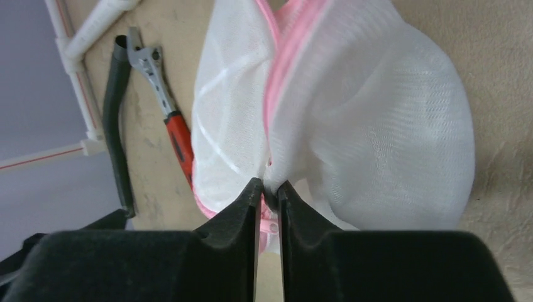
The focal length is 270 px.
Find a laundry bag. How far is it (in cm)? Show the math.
Location: (332, 109)
Endpoints: (192, 115), (470, 115)
Span in the image = 470 − 192 = 278 px
True span ≈ 15.2 cm
Depth = focal length × true span ÷ span in the image = 270 × 15.2 ÷ 278 = 14.8 cm
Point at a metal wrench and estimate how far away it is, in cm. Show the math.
Location: (145, 56)
Endpoints: (136, 28), (188, 181)
Span in the image = √((188 − 136)² + (181 − 28)²) = 162 px
True span ≈ 20.1 cm
Depth = focal length × true span ÷ span in the image = 270 × 20.1 ÷ 162 = 33.5 cm
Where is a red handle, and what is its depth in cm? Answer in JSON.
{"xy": [175, 122], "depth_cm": 31.3}
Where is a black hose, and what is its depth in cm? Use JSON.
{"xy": [120, 67], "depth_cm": 37.6}
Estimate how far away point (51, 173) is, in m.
0.603
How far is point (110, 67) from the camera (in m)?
0.382
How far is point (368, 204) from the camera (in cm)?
14.9
